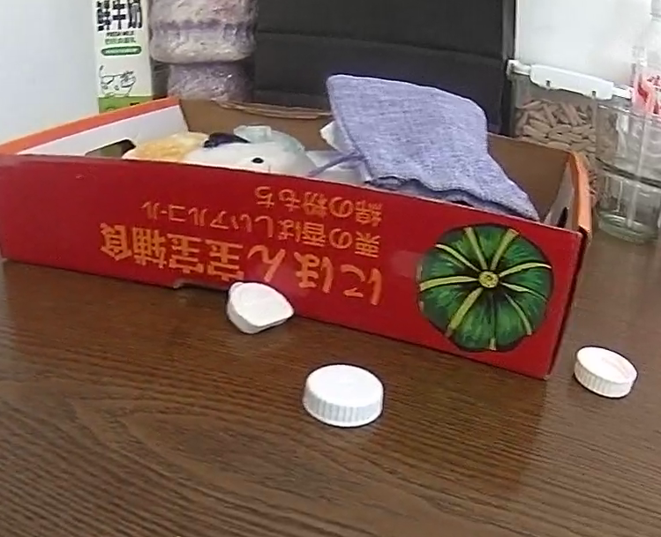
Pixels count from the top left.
I want to know how far the point at column 594, row 195 is from the camera. In cm, please. Digits only.

60.1

Between the point at column 356, row 193 and the point at column 87, row 345, what's the distance? In cm, please. Digits only.

14.0

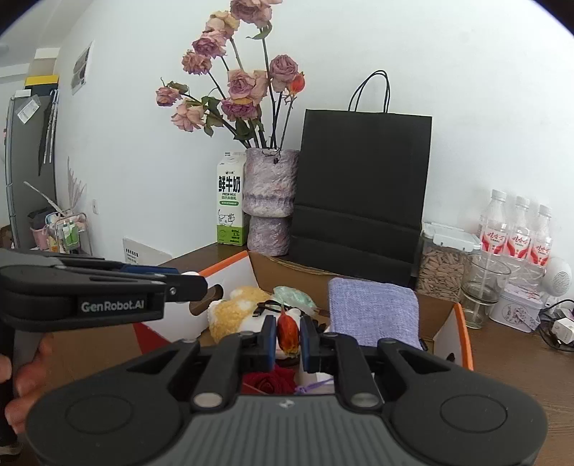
I want to know how far the point at column 70, row 239 is from the camera. In cm, please. Digits only.

123.4

Between the point at column 432, row 318 and the point at column 90, row 195, what's the distance? In cm, please. Digits only.

178.2

